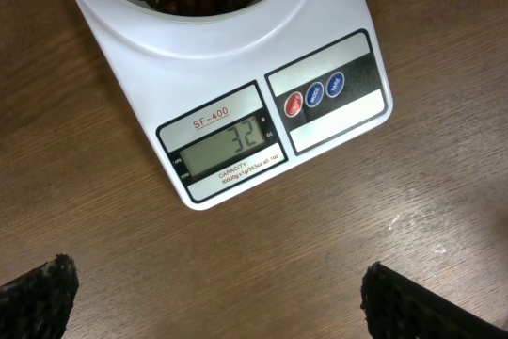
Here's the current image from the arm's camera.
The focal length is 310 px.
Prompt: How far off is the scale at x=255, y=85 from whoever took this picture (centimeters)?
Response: 18 centimeters

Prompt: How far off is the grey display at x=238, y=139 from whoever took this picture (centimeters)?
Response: 19 centimeters

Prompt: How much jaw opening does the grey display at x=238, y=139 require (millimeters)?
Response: 17 millimeters

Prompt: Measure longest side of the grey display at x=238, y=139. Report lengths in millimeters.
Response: 51 millimeters

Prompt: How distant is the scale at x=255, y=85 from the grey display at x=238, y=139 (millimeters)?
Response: 34 millimeters

